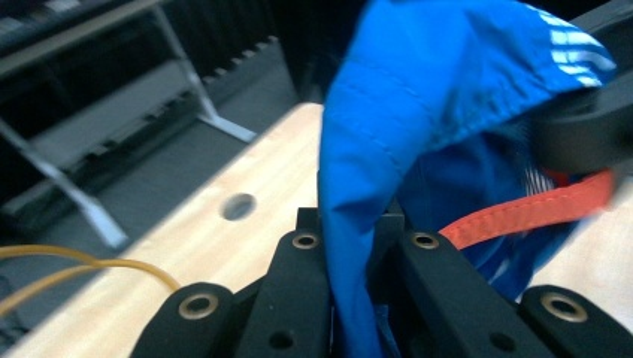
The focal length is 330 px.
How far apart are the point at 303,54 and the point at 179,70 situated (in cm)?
67.2

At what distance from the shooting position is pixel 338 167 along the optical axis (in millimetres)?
68

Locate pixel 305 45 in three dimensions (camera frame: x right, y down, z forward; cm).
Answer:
(-4.9, -58.0, 140.1)

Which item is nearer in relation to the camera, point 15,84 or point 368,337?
point 368,337

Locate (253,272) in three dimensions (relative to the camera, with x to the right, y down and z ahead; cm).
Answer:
(-7.4, 10.9, 37.9)

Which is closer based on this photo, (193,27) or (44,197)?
(44,197)

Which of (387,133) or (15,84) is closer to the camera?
(387,133)

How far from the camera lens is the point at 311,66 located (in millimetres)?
1472

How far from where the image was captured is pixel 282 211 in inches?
17.15

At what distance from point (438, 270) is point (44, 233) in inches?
76.05

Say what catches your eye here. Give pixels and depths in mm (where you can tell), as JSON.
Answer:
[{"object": "orange strap", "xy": [523, 214]}, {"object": "blue fabric", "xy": [417, 90], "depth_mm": 70}]

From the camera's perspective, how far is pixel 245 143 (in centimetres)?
165.9

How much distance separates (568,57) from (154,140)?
6.870 ft

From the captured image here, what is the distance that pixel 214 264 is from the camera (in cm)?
39.9

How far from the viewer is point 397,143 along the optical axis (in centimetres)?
6.9

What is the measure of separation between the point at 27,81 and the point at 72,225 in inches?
25.84

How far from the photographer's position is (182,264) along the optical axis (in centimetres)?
41.0

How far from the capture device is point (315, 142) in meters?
0.524
